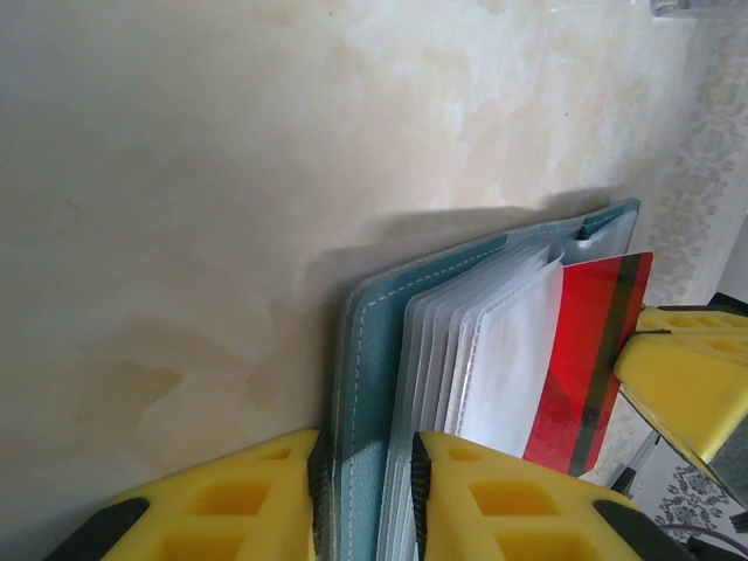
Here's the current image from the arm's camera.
The in-plane displacement between the gripper axis and the red credit card seen at (x=603, y=291) amounts to 6.9 centimetres to the right and 1.1 centimetres up.
Looking down the gripper's axis, the fingertips are behind the red credit card seen at (x=603, y=291) by 5.2 centimetres.
